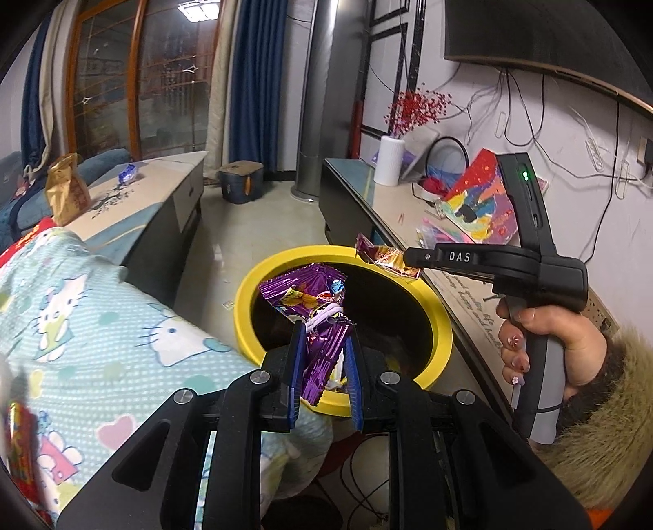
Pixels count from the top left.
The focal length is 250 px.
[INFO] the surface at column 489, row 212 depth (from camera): 62 centimeters
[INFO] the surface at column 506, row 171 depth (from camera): 14 centimeters
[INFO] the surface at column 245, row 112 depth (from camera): 153 centimeters
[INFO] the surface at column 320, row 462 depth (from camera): 22 centimeters
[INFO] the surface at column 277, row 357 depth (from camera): 9 centimeters
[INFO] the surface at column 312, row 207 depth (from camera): 171 centimeters
